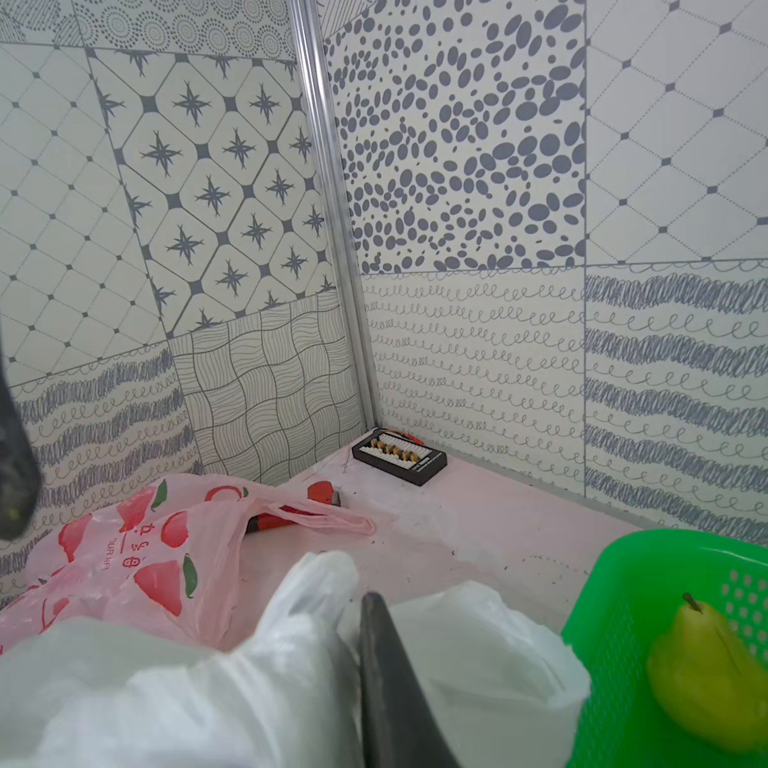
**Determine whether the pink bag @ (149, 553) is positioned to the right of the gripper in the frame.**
no

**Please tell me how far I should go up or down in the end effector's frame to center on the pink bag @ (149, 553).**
0.245 m down

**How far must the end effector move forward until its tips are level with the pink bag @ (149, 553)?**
about 0.240 m

